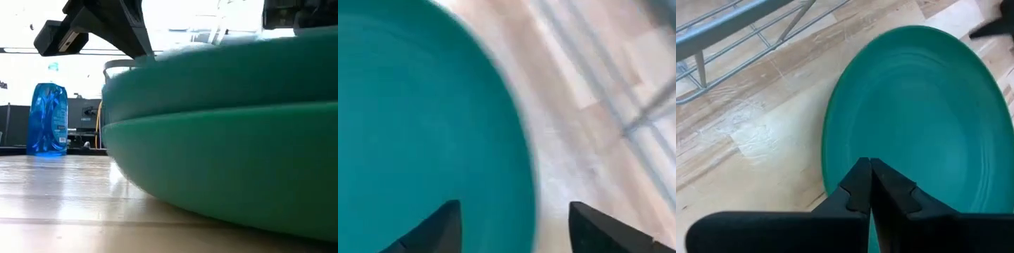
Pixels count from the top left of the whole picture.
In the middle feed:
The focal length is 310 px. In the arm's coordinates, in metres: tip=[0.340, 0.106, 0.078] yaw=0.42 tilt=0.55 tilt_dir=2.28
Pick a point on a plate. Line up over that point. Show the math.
Plate: pixel (342, 153)
Going straight down, the gripper lands at: (526, 216)
Error right in the image ≈ -0.118 m
Error up in the image ≈ 0.038 m
Image right, in the arm's axes = (cos(yaw), sin(yaw)) = (cos(0.42), sin(0.42)) = (0.913, 0.408)
Image up, in the arm's axes = (-sin(yaw), cos(yaw)) = (-0.408, 0.913)
Move = error right · image right + error up · image up = -0.118 · (0.913, 0.408) + 0.038 · (-0.408, 0.913) = (-0.123, -0.013) m
Target = tip + move = (0.340, 0.106) + (-0.123, -0.013) = (0.217, 0.093) m
Distance to move = √((-0.123)² + (-0.013)²) = 0.124 m
Already lined up (within 0.02 m)? 0.124 ≥ 0.02, so no
